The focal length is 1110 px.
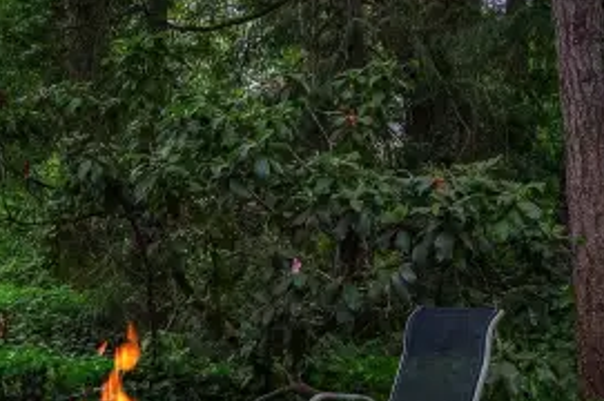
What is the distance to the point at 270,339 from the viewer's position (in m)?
5.81

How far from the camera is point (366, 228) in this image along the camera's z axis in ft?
17.2

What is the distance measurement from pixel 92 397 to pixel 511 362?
244cm

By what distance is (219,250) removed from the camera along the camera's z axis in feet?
20.9

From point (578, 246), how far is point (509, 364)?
5.88ft

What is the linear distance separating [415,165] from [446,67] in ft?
2.58

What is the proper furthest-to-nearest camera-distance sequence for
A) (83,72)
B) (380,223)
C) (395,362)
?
(83,72)
(395,362)
(380,223)

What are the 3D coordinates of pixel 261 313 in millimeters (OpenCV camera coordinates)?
(-205, 577, 5676)

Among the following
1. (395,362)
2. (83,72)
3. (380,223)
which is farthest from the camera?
(83,72)

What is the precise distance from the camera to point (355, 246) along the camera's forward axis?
19.9 feet

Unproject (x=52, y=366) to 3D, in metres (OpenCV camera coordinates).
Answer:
(-1.47, 0.98, 6.39)

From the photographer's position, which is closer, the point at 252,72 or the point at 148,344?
the point at 148,344

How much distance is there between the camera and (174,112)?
5.78m

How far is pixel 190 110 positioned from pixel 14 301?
5.09 m

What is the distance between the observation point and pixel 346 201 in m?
5.36

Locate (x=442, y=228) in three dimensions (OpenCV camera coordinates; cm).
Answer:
(64, 13, 525)

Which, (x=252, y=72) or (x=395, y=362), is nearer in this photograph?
(x=395, y=362)

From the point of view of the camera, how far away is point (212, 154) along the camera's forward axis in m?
5.71

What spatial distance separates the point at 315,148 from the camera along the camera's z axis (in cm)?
681

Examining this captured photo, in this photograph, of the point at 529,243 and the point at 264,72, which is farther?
the point at 264,72

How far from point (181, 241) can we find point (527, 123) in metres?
3.54

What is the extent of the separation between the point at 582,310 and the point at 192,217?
2325mm

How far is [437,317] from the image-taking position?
507 centimetres
